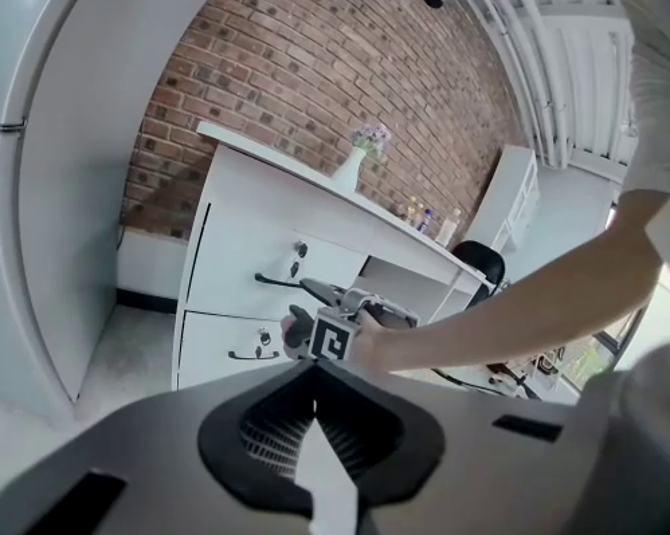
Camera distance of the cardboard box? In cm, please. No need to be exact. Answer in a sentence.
I can't find the cardboard box in this picture.
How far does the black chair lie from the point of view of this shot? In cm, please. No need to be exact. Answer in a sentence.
I'd estimate 141 cm.
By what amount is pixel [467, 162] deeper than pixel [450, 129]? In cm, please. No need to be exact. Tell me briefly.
Close to 23 cm.
